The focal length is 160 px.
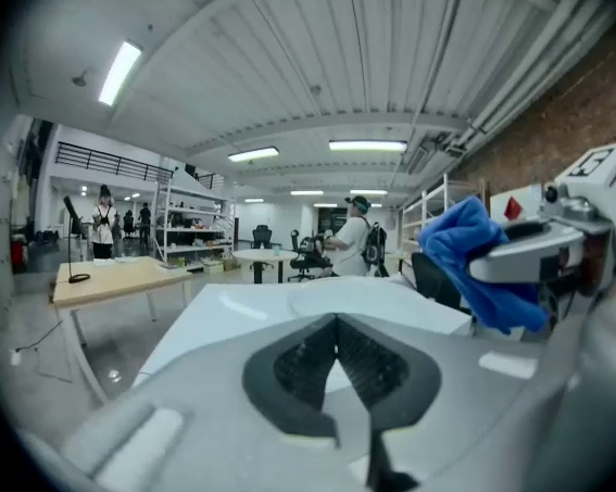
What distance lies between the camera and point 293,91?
1.521m

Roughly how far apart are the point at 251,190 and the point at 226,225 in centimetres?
165.1

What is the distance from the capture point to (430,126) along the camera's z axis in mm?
1456

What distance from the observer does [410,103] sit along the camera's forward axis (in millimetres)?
1361

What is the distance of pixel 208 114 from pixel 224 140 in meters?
0.695

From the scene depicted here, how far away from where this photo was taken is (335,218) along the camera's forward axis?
497.5 cm

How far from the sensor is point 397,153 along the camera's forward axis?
8.770 ft

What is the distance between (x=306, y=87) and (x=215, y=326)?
2329 mm

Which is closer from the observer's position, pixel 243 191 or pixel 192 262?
pixel 192 262

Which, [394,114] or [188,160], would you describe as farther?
[188,160]

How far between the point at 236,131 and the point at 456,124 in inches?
140.08

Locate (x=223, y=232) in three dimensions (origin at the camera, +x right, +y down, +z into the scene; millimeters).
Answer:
(-2312, -328, 4239)

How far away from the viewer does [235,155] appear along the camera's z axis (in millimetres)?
2833

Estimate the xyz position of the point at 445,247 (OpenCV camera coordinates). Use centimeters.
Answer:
(10.5, 0.3, 9.9)

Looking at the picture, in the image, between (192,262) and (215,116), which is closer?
(215,116)

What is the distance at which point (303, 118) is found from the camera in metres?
2.057

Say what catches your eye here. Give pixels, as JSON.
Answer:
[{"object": "cloth", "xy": [467, 263]}]

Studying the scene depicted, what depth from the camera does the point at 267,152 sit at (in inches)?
103.09
